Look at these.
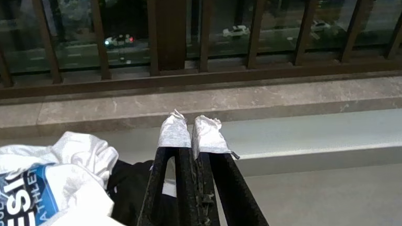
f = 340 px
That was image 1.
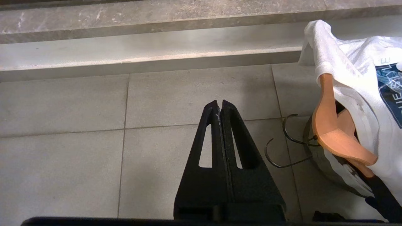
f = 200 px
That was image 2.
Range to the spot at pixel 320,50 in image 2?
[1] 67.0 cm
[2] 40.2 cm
[2]

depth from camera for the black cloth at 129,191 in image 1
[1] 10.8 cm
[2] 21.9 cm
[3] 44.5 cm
[3]

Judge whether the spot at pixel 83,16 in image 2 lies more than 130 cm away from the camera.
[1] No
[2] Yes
[1]

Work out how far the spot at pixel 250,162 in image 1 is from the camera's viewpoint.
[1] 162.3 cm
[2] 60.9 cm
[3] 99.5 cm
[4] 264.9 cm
[3]

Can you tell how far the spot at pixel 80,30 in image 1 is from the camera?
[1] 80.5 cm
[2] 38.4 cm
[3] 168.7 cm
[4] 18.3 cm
[1]

